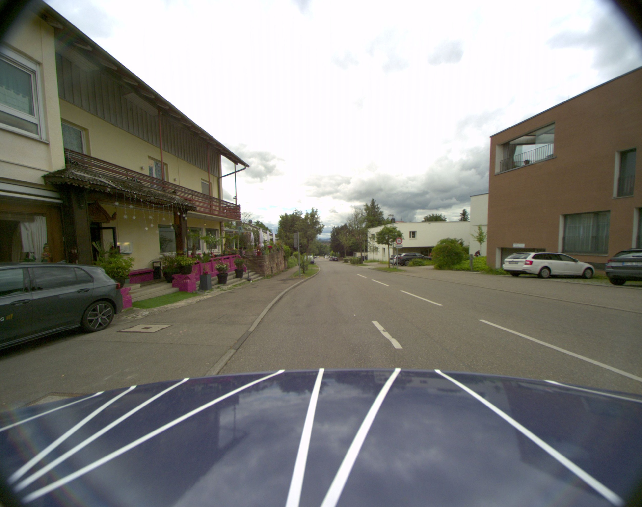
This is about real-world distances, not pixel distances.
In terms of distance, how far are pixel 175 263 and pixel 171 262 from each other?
1.91 ft

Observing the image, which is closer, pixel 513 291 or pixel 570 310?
pixel 570 310

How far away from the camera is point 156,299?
8241 millimetres

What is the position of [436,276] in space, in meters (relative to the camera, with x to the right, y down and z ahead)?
(9.05, 1.64, 17.83)

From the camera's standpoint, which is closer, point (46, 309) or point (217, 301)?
point (46, 309)

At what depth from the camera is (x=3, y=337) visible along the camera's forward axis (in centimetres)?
332

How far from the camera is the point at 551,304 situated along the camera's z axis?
7.92m

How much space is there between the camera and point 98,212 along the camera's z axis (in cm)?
722

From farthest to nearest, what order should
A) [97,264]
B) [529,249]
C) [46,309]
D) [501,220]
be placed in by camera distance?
[501,220] > [529,249] > [97,264] > [46,309]

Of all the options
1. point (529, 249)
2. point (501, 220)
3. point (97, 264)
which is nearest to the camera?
point (97, 264)

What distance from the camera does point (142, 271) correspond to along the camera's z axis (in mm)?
9784

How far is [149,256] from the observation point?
10211mm

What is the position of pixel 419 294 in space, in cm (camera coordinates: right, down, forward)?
(448, 176, 1036)

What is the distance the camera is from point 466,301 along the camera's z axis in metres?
8.68

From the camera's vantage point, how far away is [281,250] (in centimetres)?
2652

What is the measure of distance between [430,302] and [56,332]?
9819 mm

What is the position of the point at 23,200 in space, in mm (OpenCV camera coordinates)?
(-6849, -1280, 5163)

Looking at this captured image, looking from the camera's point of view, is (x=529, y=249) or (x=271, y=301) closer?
(x=271, y=301)

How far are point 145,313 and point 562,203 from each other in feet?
76.7

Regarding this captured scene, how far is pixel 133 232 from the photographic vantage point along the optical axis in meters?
9.45

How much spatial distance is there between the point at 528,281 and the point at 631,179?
7434 millimetres

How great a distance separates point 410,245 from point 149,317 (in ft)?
138

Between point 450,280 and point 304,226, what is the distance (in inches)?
484
